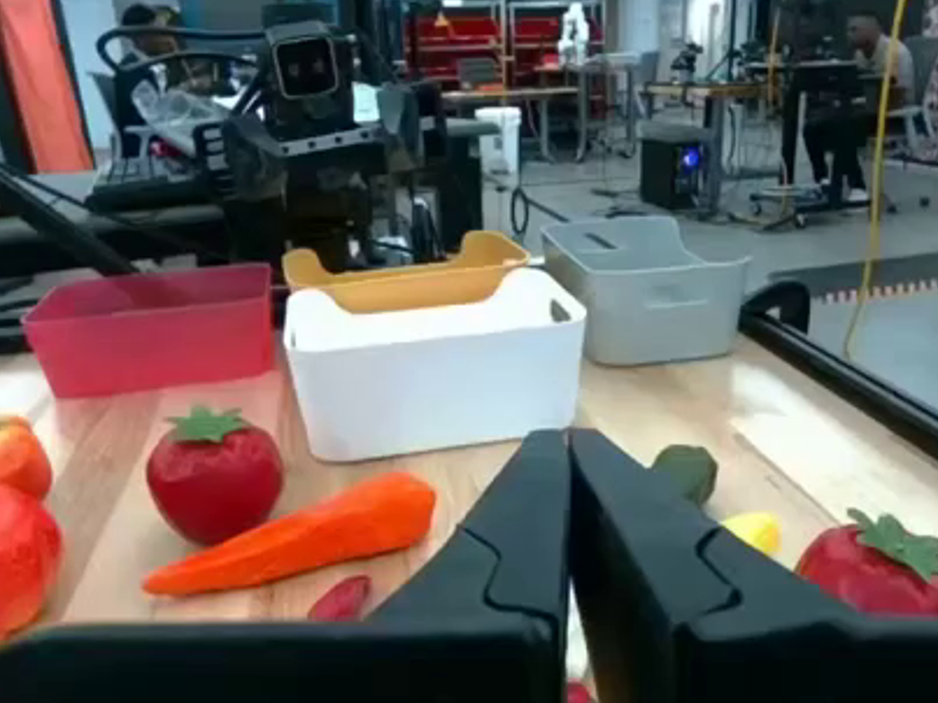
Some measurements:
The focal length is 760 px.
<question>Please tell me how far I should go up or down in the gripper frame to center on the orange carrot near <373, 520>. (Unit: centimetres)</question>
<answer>down by 16.4</answer>
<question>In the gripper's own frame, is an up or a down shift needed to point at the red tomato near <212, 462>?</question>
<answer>down</answer>
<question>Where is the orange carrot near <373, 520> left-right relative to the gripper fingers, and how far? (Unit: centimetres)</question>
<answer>left by 7.1</answer>
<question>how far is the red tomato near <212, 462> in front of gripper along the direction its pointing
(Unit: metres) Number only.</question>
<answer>0.237</answer>
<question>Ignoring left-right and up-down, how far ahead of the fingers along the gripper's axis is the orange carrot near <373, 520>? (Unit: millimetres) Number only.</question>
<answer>229</answer>
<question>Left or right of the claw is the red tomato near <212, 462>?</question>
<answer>left</answer>
